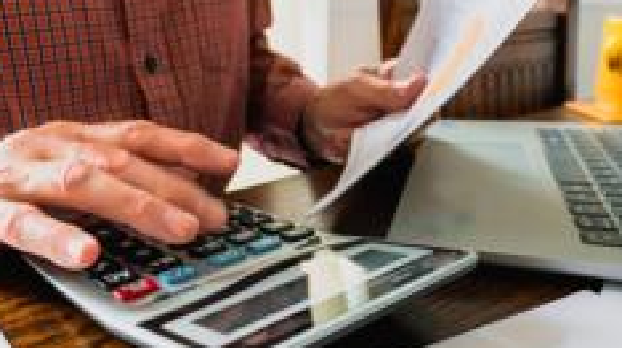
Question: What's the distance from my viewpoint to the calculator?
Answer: Approximately 275 millimetres.

